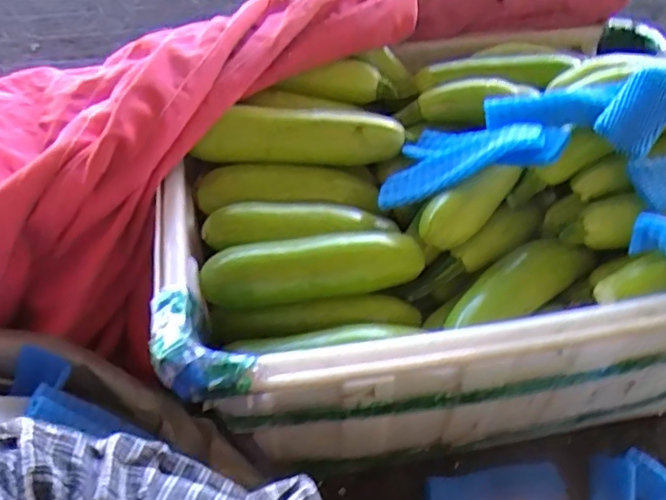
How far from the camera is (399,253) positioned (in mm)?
578

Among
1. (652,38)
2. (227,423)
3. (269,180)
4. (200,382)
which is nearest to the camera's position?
(200,382)

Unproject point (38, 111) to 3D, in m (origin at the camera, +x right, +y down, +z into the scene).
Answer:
(-0.420, -0.197, 0.809)

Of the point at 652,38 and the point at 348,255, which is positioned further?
the point at 652,38

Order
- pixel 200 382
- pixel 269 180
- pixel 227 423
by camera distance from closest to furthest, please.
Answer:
pixel 200 382, pixel 227 423, pixel 269 180

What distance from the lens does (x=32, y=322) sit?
61.0 cm

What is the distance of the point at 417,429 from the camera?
23.43 inches

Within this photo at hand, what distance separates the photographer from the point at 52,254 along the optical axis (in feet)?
1.906

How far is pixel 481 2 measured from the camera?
76.8 cm

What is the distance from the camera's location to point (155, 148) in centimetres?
56.3

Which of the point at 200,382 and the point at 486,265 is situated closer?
the point at 200,382

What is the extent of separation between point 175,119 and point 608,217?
454 mm

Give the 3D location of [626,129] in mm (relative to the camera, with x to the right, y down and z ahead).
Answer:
(286, -118, 552)

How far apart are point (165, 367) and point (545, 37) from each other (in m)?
0.682

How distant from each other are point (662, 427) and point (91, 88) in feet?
2.983

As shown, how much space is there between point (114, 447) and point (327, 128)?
1.362ft

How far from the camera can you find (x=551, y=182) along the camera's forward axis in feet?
1.991

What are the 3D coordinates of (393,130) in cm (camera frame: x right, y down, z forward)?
(7.0, -13.8, 65.6)

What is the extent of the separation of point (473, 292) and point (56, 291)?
0.435 meters

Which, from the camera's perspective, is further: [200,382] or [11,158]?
[11,158]

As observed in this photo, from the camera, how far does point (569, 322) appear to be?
473 mm

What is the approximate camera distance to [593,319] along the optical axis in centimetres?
47.4

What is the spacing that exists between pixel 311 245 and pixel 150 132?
0.194 m
